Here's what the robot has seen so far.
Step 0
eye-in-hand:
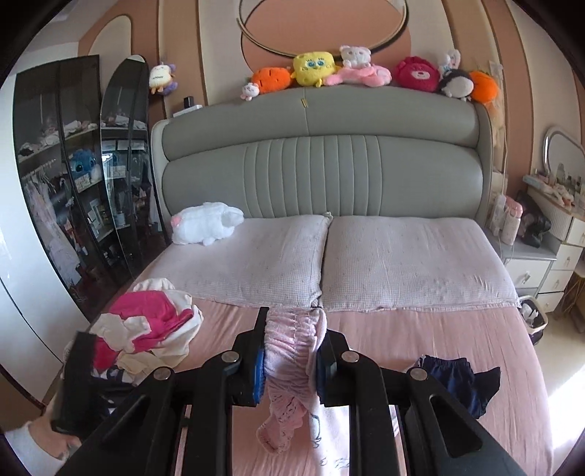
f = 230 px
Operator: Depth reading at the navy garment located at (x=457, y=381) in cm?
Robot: 32.7 cm
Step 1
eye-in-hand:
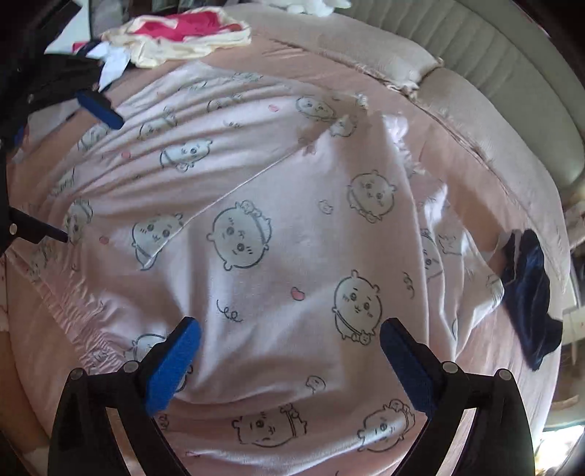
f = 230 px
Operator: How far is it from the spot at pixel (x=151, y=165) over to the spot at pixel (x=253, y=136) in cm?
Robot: 11.1 cm
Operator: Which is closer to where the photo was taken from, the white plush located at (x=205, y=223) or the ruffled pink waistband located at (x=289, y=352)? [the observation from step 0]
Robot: The ruffled pink waistband
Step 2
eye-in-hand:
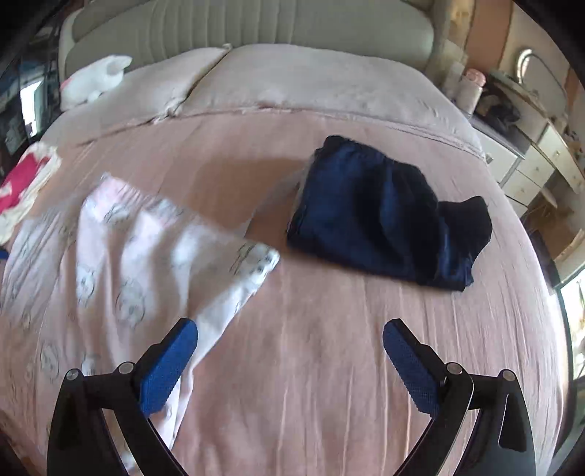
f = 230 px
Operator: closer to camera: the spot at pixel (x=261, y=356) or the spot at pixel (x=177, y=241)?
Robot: The spot at pixel (x=261, y=356)
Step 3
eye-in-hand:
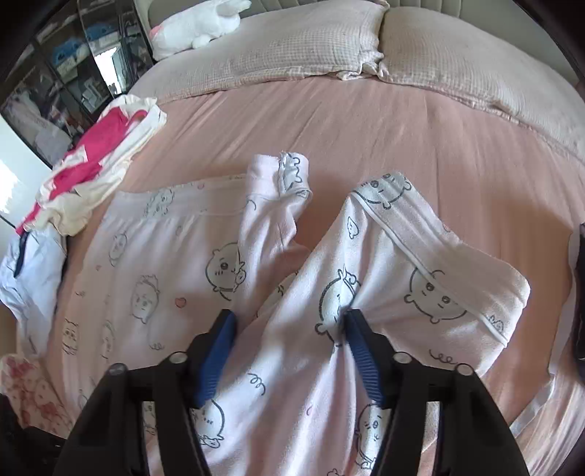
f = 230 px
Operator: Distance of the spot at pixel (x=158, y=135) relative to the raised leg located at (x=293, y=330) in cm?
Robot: 36.6 cm
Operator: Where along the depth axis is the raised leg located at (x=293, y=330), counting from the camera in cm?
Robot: 10.2 cm
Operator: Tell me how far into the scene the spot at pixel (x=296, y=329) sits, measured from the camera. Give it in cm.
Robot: 10.2 cm
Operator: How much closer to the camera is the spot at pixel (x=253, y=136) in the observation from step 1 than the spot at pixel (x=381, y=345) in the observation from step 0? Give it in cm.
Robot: 26.9 cm
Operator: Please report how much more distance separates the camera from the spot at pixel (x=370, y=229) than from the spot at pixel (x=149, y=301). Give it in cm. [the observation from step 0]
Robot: 14.3 cm
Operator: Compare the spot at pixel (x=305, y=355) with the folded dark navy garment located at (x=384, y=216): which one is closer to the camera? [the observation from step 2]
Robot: The spot at pixel (x=305, y=355)
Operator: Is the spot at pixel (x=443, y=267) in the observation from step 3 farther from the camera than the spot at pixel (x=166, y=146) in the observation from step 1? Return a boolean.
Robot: False
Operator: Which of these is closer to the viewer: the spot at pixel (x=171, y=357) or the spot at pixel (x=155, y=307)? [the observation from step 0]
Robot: The spot at pixel (x=171, y=357)
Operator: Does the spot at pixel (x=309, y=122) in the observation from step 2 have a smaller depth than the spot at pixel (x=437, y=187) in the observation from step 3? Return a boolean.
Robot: False
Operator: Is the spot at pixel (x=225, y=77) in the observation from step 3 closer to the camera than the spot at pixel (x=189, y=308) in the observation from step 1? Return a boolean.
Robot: False
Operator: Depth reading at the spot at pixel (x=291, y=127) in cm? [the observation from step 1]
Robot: 23.1 cm
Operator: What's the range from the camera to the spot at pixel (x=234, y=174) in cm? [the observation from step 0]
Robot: 84.0 cm
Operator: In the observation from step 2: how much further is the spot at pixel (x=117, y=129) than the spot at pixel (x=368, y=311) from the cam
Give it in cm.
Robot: 9.5 cm
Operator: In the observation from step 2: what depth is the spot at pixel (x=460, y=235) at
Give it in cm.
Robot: 18.1 cm
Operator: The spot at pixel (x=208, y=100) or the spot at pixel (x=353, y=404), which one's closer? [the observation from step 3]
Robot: The spot at pixel (x=353, y=404)
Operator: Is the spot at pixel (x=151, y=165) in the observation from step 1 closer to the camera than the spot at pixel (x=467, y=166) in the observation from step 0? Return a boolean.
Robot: True
